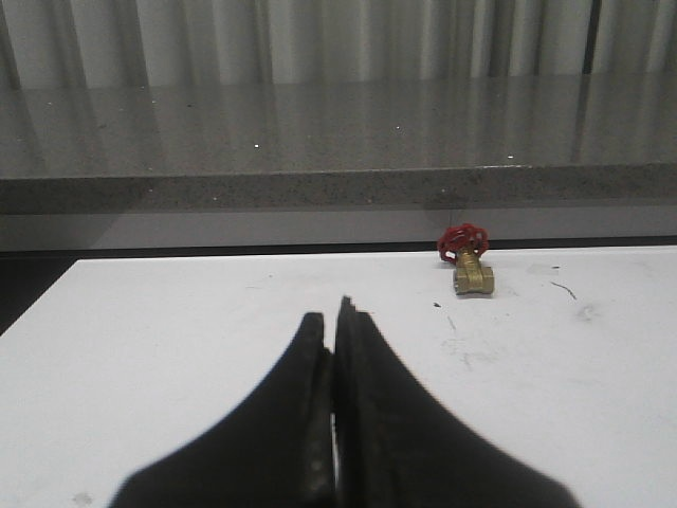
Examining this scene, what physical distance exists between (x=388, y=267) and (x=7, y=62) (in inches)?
41.36

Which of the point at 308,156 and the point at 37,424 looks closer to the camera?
the point at 37,424

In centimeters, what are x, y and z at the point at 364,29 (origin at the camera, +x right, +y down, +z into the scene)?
(5.2, -41.8, 108.1)

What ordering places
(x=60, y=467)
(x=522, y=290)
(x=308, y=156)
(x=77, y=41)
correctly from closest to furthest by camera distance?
(x=60, y=467)
(x=522, y=290)
(x=308, y=156)
(x=77, y=41)

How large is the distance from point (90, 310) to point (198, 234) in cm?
14.0

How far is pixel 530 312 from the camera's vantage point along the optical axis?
0.46m

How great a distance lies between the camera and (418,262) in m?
0.55

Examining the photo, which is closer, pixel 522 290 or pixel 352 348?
pixel 352 348

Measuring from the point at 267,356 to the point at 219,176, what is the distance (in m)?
0.21

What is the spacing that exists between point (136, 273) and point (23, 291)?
106 millimetres

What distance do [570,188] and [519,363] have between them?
0.746 ft

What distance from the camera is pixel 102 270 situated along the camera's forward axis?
55.4cm

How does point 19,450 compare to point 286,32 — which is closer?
point 19,450

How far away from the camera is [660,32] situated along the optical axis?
3.539 feet

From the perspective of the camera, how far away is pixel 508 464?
6.6cm

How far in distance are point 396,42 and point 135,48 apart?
556 mm

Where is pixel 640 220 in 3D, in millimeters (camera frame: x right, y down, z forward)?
(324, -11, 563)

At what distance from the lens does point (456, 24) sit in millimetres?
1101

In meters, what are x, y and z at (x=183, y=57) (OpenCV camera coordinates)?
(-0.333, -0.369, 1.115)

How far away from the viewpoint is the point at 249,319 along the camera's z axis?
18.15 inches

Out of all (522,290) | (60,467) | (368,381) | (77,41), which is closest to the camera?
(368,381)

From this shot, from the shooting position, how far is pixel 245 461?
0.06 m

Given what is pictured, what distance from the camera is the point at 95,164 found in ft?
1.93
